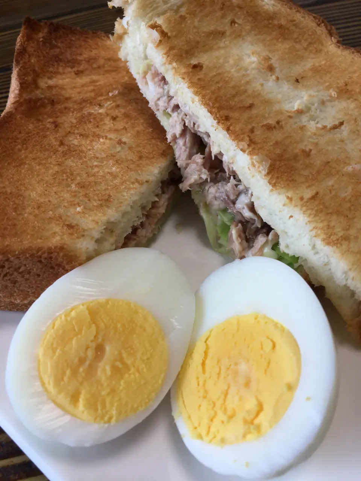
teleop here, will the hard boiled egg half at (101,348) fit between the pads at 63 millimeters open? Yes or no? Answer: yes
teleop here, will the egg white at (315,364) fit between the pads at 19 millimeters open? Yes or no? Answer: no
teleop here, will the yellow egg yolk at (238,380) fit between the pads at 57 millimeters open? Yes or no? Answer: yes
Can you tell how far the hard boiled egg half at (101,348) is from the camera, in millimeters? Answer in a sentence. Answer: The hard boiled egg half at (101,348) appears at a camera distance of 143 millimeters.
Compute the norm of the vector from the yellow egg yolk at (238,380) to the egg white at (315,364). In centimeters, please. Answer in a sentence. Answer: The distance from the yellow egg yolk at (238,380) to the egg white at (315,364) is 1.8 centimeters.
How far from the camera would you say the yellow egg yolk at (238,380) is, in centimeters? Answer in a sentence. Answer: The distance between the lens and the yellow egg yolk at (238,380) is 13.9 centimeters.
